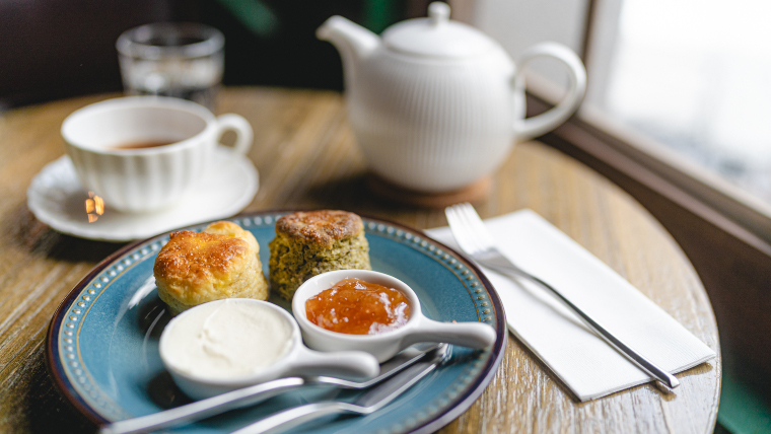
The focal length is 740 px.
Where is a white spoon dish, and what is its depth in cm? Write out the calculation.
Pixel: (246, 349)
Edges: (160, 343), (377, 363)
Span in pixels = sqrt((377 - 160)**2 + (363 - 343)**2) = 218 px
Physical span ~ 9.5 cm
Distance = focal length * physical span / span in pixels = 740 * 9.5 / 218 = 32.2 cm
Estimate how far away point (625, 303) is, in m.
0.395
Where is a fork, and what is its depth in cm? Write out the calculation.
Pixel: (501, 264)
Edges: (444, 213), (674, 387)
Span in pixels = sqrt((674 - 444)**2 + (387 - 213)**2) = 288 px
Physical span ~ 17.2 cm
Distance = focal length * physical span / span in pixels = 740 * 17.2 / 288 = 44.2 cm
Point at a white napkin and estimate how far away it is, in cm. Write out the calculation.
Pixel: (591, 299)
Edges: (437, 228), (675, 372)
Span in pixels = sqrt((675 - 437)**2 + (372 - 228)**2) = 278 px
Physical span ~ 14.5 cm
Distance = focal length * physical span / span in pixels = 740 * 14.5 / 278 = 38.6 cm
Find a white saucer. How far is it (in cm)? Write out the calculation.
Pixel: (120, 226)
Edges: (30, 208), (254, 196)
Span in pixels = sqrt((254 - 30)**2 + (208 - 196)**2) = 224 px
Physical span ~ 14.5 cm
Distance = focal length * physical span / span in pixels = 740 * 14.5 / 224 = 47.9 cm
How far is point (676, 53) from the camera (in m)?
0.664
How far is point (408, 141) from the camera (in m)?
0.481
